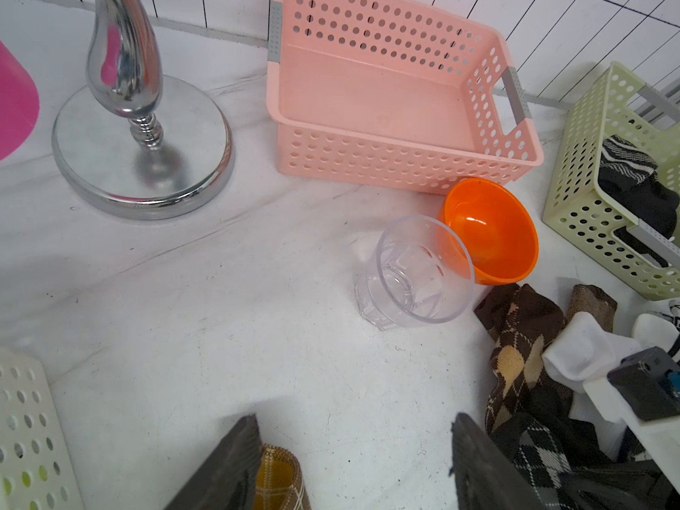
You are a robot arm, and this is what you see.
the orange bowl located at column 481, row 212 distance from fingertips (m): 0.32
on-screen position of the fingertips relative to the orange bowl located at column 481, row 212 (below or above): below
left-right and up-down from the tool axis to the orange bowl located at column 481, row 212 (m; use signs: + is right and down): 0.16, 0.04
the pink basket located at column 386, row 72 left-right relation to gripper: right
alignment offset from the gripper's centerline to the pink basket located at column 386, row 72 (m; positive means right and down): 0.06, -0.10
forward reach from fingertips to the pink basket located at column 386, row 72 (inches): 17
